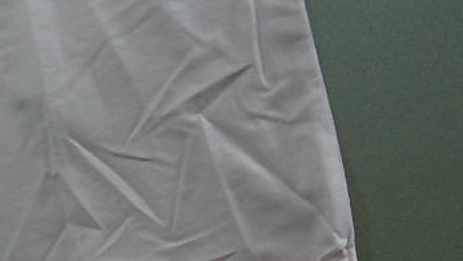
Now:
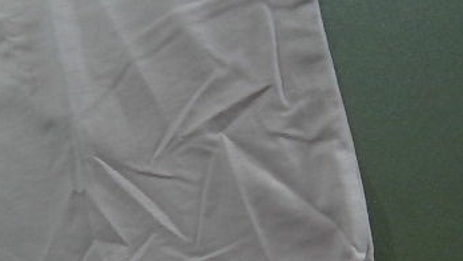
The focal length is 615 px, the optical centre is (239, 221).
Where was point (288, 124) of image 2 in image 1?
[267, 105]
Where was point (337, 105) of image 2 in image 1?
[318, 86]
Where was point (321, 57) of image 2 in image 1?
[302, 37]
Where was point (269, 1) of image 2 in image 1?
out of view
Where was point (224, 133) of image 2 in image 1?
[202, 114]
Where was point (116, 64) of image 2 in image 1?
[91, 42]
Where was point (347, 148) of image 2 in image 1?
[328, 130]
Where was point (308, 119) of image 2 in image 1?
[288, 100]
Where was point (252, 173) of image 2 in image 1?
[230, 156]
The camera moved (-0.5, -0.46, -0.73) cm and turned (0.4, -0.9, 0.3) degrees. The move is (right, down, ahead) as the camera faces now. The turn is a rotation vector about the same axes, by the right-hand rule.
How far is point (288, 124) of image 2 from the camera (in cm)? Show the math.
Match in image 1: (267, 105)
Lens distortion: small
With the camera's turn undone = (267, 105) rotated by (-0.4, 0.9, -0.3) degrees = (276, 109)
Shift in y = 109 - 124 = -15 px
Pixels from centre = 109 - 221 = -112 px
Depth = (focal length * move down - pixels from centre * move ahead) / shift = (615 * (-0.46) - (-112) * (-0.73)) / (-15) = (-282.9 - 81.76) / (-15) = -364.66 / (-15) = 24.3 cm
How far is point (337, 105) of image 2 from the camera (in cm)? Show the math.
Match in image 1: (318, 86)
Lens distortion: small
With the camera's turn undone = (318, 86) rotated by (-0.4, 0.9, -0.3) degrees = (327, 90)
Shift in y = 90 - 105 = -15 px
Pixels from centre = 90 - 221 = -131 px
Depth = (focal length * move down - pixels from centre * move ahead) / shift = (615 * (-0.46) - (-131) * (-0.73)) / (-15) = (-282.9 - 95.63) / (-15) = -378.53 / (-15) = 25.2 cm
